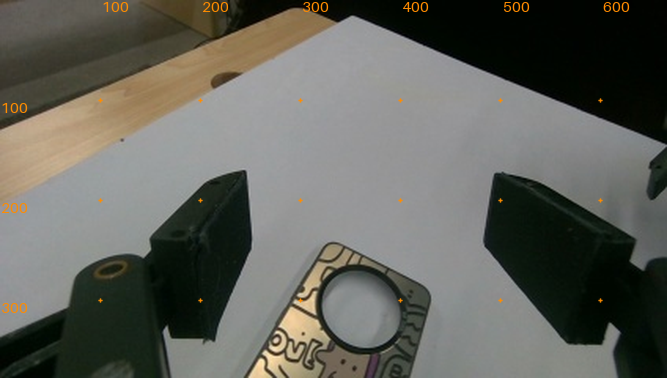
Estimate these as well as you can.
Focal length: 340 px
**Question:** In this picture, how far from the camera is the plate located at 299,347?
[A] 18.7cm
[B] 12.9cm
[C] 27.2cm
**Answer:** [A]

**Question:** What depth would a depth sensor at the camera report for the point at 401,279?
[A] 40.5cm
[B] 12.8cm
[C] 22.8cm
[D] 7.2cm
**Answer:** [C]

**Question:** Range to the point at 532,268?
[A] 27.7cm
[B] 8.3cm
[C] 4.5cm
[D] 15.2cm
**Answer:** [B]

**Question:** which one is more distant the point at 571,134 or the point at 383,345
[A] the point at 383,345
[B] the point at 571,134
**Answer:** [B]

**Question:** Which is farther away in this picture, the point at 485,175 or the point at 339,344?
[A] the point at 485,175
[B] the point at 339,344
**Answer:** [A]

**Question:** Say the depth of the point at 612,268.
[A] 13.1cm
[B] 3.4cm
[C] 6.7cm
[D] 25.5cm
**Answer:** [C]

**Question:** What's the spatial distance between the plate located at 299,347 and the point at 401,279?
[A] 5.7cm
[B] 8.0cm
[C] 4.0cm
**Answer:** [B]

